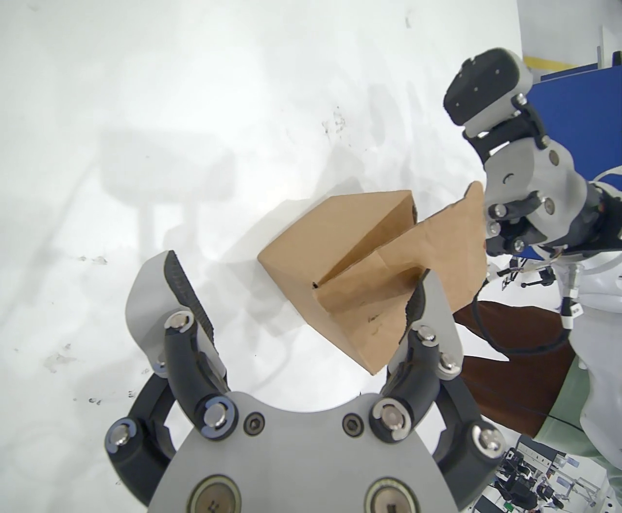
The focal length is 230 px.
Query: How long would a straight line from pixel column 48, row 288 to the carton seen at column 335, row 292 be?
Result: approximately 15.5 cm
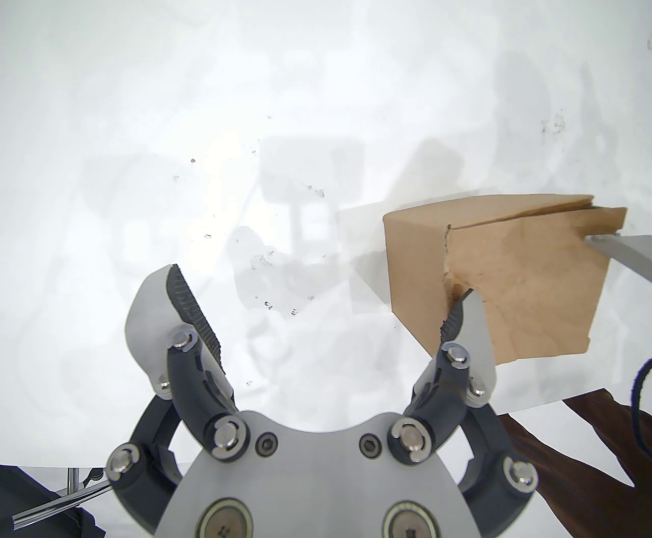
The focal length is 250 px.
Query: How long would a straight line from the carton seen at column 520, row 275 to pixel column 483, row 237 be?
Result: approximately 2.9 cm
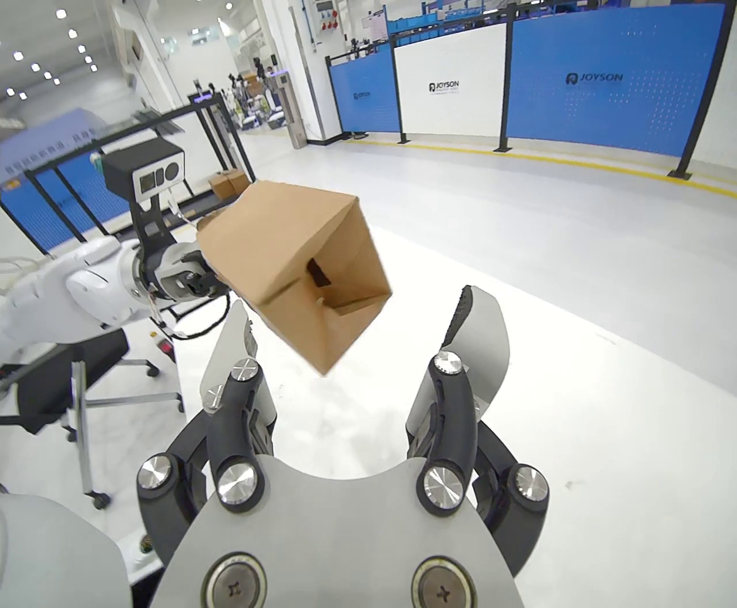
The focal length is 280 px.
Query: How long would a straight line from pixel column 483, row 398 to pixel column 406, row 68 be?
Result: approximately 386.5 cm
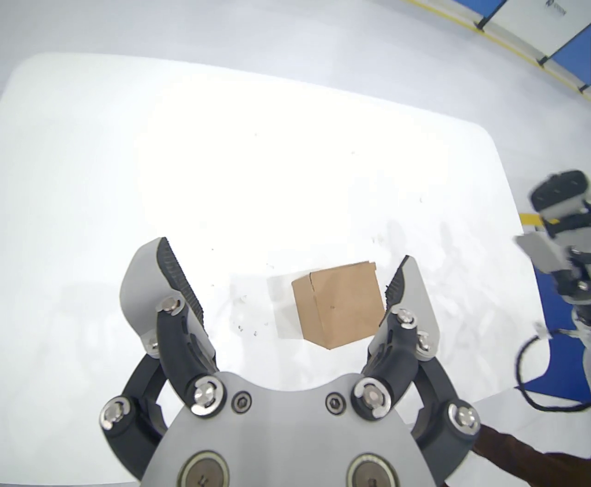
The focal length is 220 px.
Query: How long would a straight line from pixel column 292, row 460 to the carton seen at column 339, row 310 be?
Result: approximately 20.3 cm
